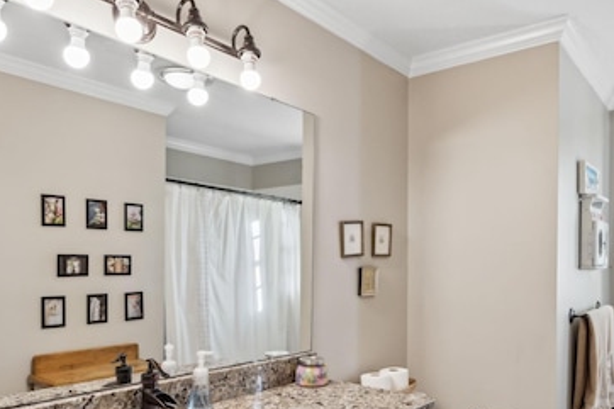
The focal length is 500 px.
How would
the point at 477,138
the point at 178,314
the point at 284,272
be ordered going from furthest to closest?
1. the point at 477,138
2. the point at 284,272
3. the point at 178,314

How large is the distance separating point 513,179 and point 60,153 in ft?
5.98

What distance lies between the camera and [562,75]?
2260 mm

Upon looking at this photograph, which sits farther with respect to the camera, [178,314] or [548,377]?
[548,377]

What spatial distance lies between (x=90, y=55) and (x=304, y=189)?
0.88 metres

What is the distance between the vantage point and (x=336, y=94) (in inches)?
91.0

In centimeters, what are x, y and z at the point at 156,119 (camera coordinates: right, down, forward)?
(-46, -26, 171)

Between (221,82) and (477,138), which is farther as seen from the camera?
(477,138)

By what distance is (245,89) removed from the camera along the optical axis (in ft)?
6.25

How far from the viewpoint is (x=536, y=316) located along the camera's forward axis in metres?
2.14

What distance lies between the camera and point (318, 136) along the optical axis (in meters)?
2.19

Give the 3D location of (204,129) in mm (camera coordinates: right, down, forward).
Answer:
(-341, -246, 1829)

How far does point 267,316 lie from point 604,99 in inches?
96.7

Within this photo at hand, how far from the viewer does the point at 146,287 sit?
1.60 m

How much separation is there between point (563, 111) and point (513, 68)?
1.03ft

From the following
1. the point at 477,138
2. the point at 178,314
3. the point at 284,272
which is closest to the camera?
the point at 178,314

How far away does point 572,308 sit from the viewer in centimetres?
229

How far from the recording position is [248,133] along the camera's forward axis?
1981mm

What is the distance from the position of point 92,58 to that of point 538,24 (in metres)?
1.82

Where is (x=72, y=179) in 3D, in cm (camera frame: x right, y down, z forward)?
(-62, -6, 147)

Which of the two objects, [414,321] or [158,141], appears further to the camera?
[414,321]

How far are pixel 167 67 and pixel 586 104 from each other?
2.11 meters

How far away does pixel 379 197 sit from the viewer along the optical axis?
2484 millimetres
